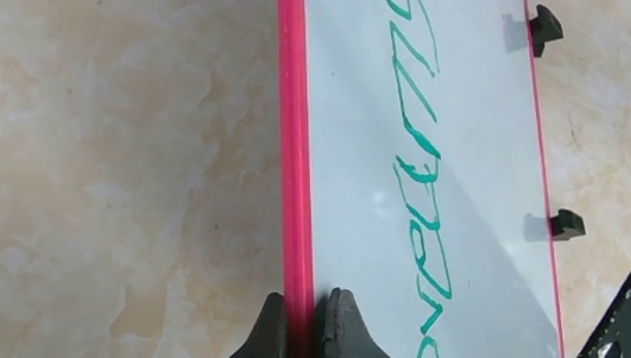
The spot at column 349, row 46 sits 18 cm from the camera.
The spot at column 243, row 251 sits 38 cm from the camera.
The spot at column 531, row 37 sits 43 cm from the camera.
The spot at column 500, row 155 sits 31 cm from the camera.
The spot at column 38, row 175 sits 36 cm from the camera.
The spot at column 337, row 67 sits 17 cm from the camera.
